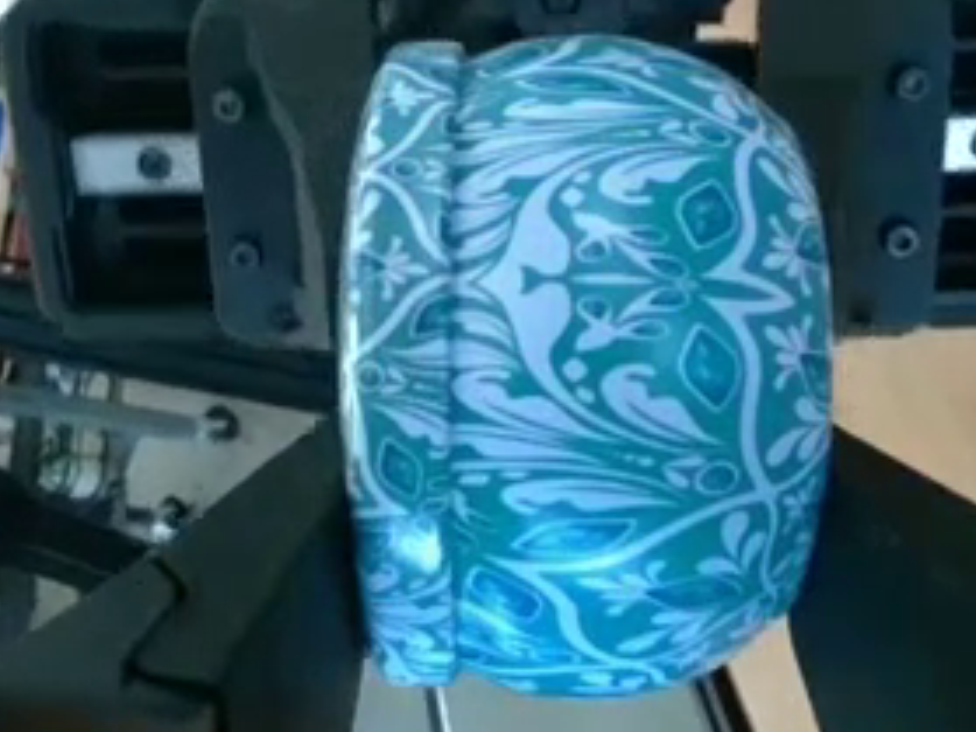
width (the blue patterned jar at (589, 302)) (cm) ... 4
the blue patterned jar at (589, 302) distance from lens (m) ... 0.08
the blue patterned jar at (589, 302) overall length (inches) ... 2
